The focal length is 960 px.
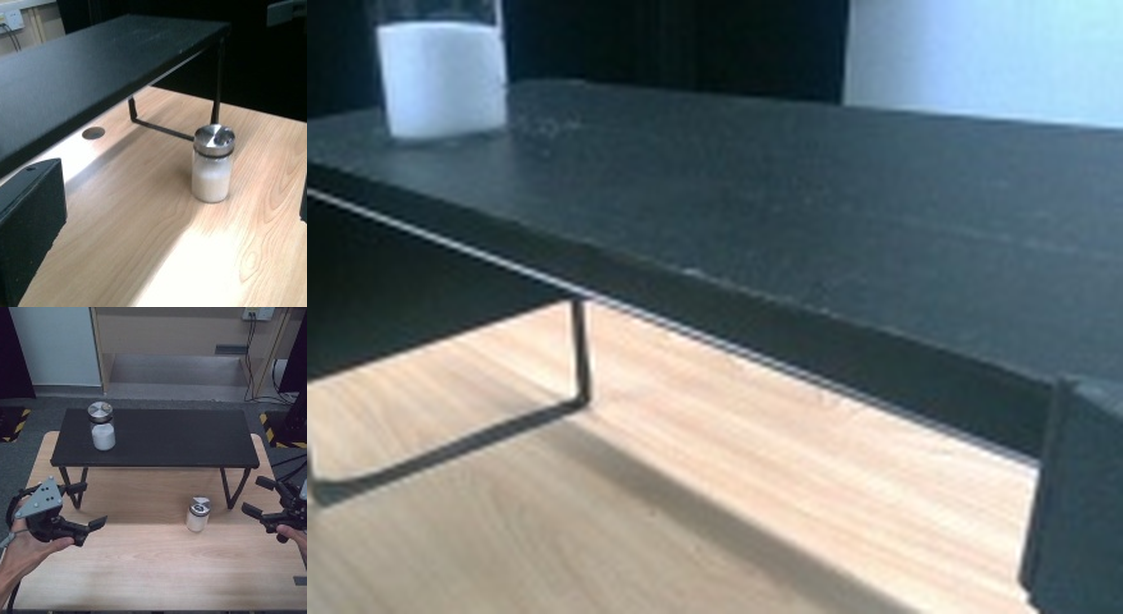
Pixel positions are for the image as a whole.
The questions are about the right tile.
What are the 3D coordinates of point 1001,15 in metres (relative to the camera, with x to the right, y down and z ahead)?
(0.516, -0.538, 1.938)

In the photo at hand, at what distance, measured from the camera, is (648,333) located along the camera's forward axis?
3.066 ft

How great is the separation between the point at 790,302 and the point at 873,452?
48.6 cm

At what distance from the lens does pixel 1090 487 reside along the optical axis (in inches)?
3.89

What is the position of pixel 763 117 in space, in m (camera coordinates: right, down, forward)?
(0.022, -0.094, 0.497)

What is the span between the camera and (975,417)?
0.207 metres

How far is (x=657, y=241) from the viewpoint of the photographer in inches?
11.67

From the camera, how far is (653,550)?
1.901ft

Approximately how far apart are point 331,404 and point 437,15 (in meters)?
0.425

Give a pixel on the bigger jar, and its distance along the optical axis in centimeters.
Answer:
[437, 6], 46.3 centimeters

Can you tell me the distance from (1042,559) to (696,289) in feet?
0.542

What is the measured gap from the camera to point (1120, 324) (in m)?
0.218

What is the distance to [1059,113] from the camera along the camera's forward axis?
6.249ft

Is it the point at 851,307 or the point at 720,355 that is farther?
the point at 720,355

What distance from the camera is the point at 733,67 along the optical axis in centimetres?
179.6

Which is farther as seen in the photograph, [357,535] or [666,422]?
[666,422]

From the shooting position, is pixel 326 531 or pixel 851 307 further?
pixel 326 531

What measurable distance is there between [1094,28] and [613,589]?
62.98 inches
